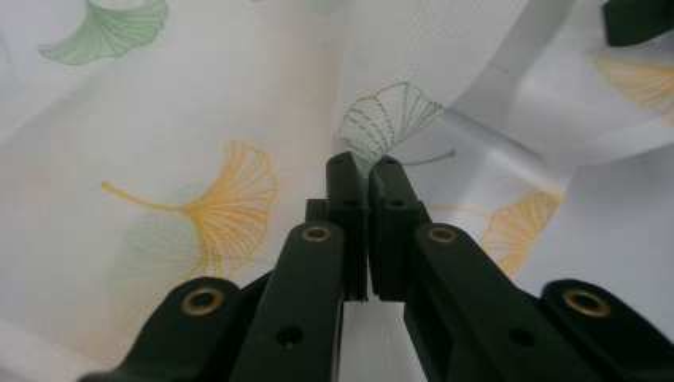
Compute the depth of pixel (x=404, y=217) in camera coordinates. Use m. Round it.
Around 0.08 m
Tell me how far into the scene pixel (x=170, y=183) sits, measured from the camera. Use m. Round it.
Around 0.14 m
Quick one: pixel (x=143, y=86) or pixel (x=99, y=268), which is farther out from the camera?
Pixel (x=143, y=86)
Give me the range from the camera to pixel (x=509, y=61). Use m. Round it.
Around 0.14 m
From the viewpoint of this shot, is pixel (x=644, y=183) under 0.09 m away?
No
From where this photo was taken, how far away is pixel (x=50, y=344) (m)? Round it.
Around 0.11 m
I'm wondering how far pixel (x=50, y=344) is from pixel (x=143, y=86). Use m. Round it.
Around 0.11 m
